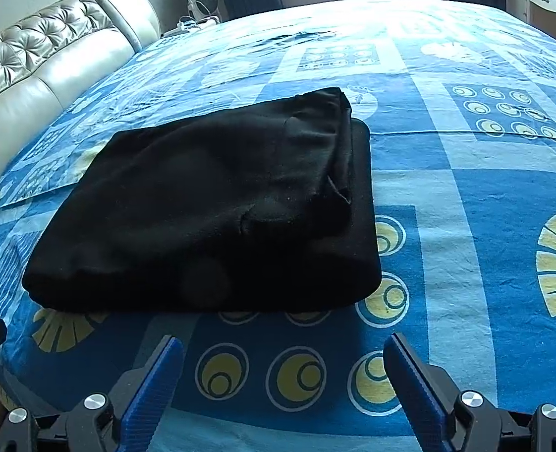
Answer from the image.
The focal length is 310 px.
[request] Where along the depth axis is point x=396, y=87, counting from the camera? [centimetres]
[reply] 35.3 centimetres
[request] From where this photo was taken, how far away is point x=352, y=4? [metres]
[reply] 0.996 metres
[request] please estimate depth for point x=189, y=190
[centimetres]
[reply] 20.8 centimetres
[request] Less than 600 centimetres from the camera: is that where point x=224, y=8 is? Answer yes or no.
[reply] Yes
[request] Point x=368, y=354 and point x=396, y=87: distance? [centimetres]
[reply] 34.6 centimetres
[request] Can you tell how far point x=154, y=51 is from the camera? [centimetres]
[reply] 122.8 centimetres
